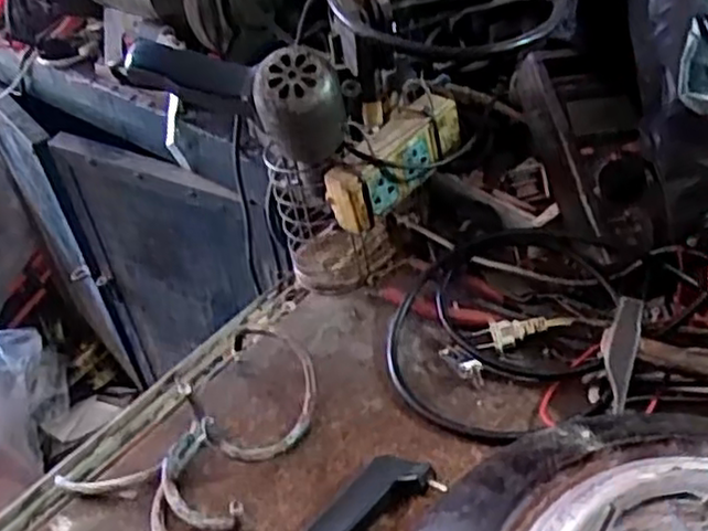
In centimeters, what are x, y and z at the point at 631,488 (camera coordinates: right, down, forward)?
(13.1, 10.5, 36.7)

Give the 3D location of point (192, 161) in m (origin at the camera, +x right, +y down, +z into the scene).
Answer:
(-0.199, -0.128, 0.948)

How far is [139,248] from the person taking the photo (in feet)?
3.666

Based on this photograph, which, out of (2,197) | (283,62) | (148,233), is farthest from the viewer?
(2,197)

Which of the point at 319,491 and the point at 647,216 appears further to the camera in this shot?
the point at 647,216

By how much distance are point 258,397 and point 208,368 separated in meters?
0.072

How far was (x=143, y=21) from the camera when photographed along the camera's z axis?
35.74 inches

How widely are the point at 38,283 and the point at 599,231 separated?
4.517 ft

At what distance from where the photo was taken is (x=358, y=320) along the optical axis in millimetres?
656

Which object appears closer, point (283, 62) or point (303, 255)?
point (283, 62)

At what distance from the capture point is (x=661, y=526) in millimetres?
357

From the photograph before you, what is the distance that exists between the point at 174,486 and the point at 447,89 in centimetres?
40.5

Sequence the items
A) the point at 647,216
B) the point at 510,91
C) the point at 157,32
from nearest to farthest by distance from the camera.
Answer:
the point at 647,216, the point at 510,91, the point at 157,32

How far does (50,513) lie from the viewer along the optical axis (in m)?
0.569

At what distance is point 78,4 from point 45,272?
2.589ft

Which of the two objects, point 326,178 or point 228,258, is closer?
point 326,178

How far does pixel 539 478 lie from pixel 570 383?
204mm

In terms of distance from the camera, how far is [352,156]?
1.957 ft

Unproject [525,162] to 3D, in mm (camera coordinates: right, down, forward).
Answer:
(162, -97, 724)

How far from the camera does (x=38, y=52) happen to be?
1.108 m

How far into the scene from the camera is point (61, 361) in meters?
1.723

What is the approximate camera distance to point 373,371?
0.615 m

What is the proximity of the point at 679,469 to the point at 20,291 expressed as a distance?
1565mm
